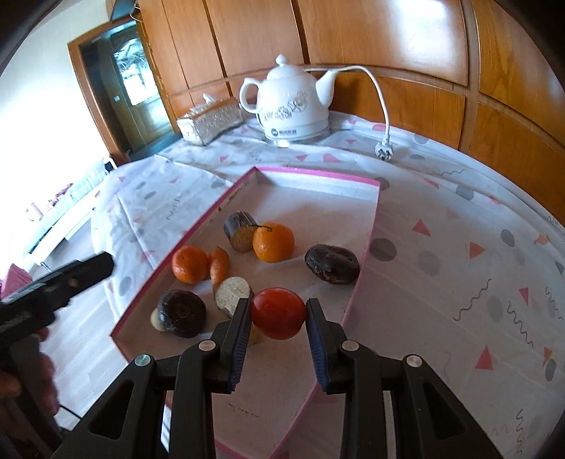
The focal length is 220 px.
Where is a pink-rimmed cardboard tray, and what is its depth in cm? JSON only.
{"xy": [326, 208], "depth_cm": 25.8}
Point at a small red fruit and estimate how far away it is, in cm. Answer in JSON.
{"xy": [277, 309], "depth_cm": 10.6}
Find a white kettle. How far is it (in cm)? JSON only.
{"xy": [293, 102], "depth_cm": 34.1}
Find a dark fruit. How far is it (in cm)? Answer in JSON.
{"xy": [336, 265], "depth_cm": 16.4}
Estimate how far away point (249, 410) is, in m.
0.129
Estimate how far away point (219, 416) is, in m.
0.127
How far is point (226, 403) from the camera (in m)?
0.135
